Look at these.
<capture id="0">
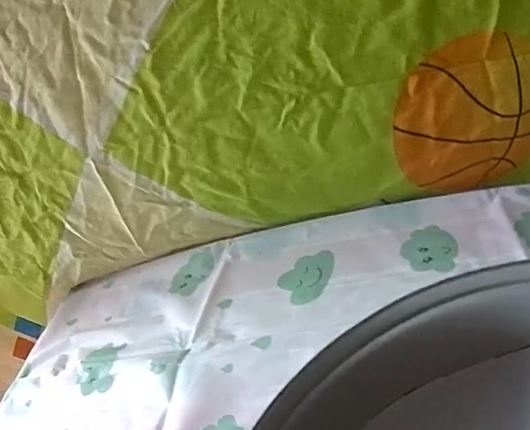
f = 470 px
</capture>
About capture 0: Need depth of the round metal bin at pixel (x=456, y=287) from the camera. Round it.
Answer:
approx. 0.20m
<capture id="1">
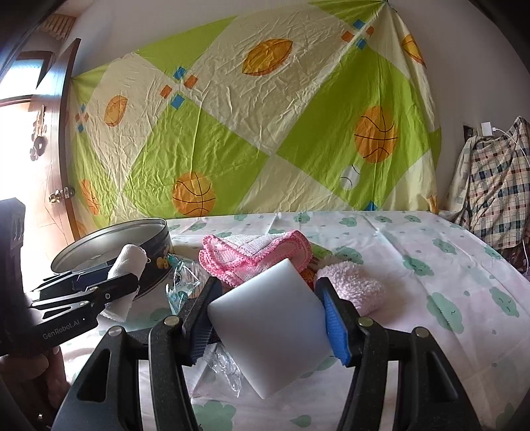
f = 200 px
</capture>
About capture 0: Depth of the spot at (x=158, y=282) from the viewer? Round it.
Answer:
approx. 0.44m
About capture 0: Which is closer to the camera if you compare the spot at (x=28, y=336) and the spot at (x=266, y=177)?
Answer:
the spot at (x=266, y=177)
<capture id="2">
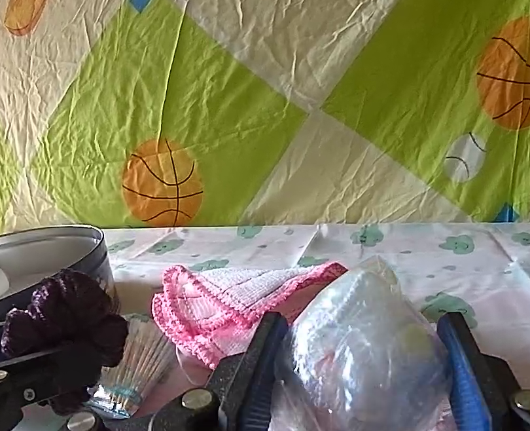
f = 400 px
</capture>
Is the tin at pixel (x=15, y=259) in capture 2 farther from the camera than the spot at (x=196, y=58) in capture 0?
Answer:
yes
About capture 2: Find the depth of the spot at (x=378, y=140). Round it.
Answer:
approx. 0.54m
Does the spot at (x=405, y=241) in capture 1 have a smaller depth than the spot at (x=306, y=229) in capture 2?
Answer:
yes
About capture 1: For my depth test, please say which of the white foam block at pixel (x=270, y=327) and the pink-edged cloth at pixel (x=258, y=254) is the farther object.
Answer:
the pink-edged cloth
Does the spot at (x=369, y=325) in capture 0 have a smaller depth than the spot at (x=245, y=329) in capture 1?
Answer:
no
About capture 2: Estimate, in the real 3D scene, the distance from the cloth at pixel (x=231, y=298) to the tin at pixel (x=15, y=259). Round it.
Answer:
approx. 0.40m
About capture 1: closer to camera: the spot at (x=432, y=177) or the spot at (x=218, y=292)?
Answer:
the spot at (x=218, y=292)
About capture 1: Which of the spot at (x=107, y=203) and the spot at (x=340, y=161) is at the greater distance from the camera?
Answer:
the spot at (x=107, y=203)
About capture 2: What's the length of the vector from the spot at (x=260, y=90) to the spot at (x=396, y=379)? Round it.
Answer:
approx. 0.50m
